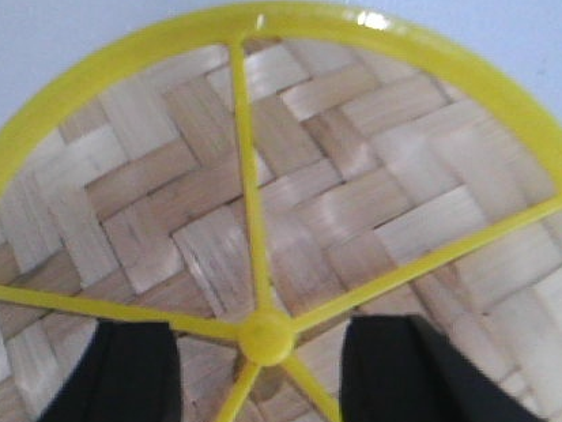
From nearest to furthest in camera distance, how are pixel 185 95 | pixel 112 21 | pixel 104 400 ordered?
pixel 104 400 < pixel 185 95 < pixel 112 21

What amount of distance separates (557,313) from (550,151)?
0.158 ft

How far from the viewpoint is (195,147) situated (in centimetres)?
19.2

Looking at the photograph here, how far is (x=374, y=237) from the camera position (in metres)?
0.182

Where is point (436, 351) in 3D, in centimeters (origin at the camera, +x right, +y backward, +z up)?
(2.2, -10.0, -2.0)

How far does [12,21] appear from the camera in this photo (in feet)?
1.197

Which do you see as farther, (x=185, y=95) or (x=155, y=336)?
(x=185, y=95)

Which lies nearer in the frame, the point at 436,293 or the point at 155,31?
the point at 436,293

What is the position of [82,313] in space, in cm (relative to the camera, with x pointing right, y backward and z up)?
(-5.4, -18.2, -2.8)

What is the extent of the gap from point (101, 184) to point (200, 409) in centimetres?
6.9

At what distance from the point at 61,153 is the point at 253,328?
7.9 centimetres

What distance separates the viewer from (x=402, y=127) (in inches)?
7.72

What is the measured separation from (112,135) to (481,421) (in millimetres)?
144

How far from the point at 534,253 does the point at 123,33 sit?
26.0cm

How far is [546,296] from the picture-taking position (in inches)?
7.45

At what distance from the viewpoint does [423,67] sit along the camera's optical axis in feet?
0.677

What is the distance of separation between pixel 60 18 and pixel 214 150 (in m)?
0.223

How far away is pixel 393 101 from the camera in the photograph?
20.0 centimetres

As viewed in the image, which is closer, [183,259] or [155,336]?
[155,336]

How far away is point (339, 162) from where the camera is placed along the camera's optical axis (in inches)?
7.46

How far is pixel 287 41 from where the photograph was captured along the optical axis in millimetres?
207

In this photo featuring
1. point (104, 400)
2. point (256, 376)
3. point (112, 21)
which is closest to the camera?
point (104, 400)

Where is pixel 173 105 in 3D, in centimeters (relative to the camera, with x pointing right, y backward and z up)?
(-3.2, -19.9, 3.2)
